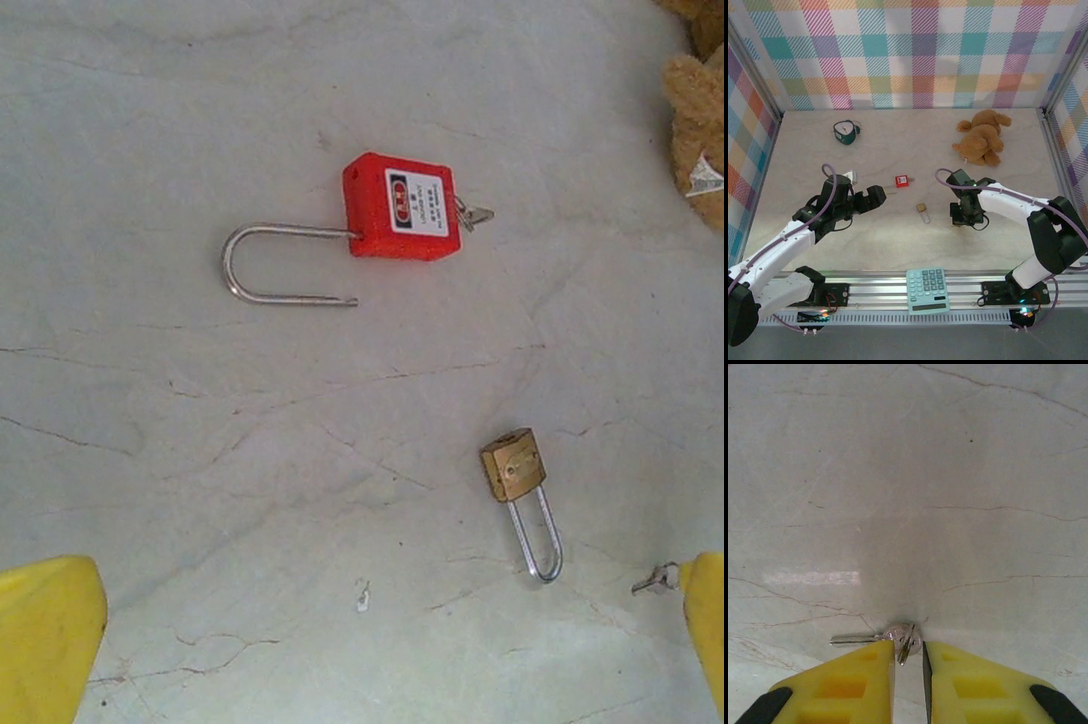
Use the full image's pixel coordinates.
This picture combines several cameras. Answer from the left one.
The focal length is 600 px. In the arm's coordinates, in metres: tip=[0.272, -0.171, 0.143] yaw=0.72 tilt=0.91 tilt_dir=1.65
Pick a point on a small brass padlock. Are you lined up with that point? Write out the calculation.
Small brass padlock: at (513, 465)
Going straight down, the gripper lands at: (154, 543)
Offset right in the picture ≈ 0.153 m
Offset up in the picture ≈ 0.029 m
Picture right, in the arm's axes = (cos(yaw), sin(yaw)) = (cos(0.72), sin(0.72)) = (0.752, 0.659)
Picture up, in the arm's axes = (-sin(yaw), cos(yaw)) = (-0.659, 0.752)
Move = offset right · picture right + offset up · picture up = 0.153 · (0.752, 0.659) + 0.029 · (-0.659, 0.752) = (0.096, 0.123) m
New position = tip + move = (0.272, -0.171) + (0.096, 0.123) = (0.368, -0.048) m
Length of the move = √(0.096² + 0.123²) = 0.156 m
Lined up (within 0.02 m)? 0.156 ≥ 0.02, so no
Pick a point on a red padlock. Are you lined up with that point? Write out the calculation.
Red padlock: at (401, 208)
Going straight down, the gripper lands at: (154, 543)
Offset right in the picture ≈ 0.079 m
Offset up in the picture ≈ 0.130 m
Picture right, in the arm's axes = (cos(yaw), sin(yaw)) = (cos(0.72), sin(0.72)) = (0.752, 0.659)
Picture up, in the arm's axes = (-sin(yaw), cos(yaw)) = (-0.659, 0.752)
Move = offset right · picture right + offset up · picture up = 0.079 · (0.752, 0.659) + 0.130 · (-0.659, 0.752) = (-0.026, 0.150) m
New position = tip + move = (0.272, -0.171) + (-0.026, 0.150) = (0.246, -0.021) m
Length of the move = √((-0.026)² + 0.150²) = 0.152 m
Lined up (within 0.02 m)? 0.152 ≥ 0.02, so no
